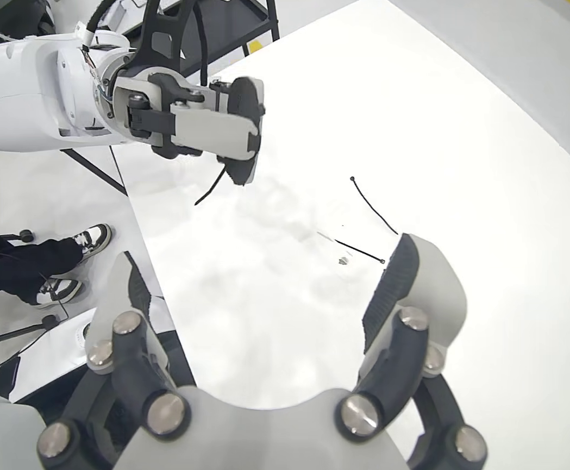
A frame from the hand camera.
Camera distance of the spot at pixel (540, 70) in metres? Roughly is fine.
1.10
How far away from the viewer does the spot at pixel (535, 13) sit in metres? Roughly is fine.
1.19
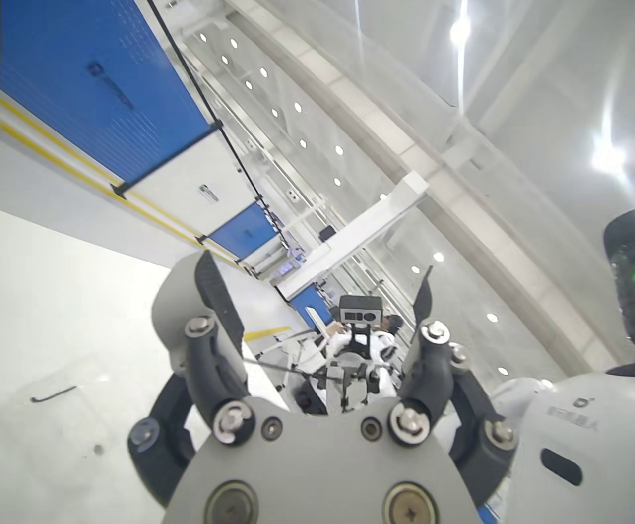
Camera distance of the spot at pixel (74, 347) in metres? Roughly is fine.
0.29
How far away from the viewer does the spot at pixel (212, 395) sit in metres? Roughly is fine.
0.07
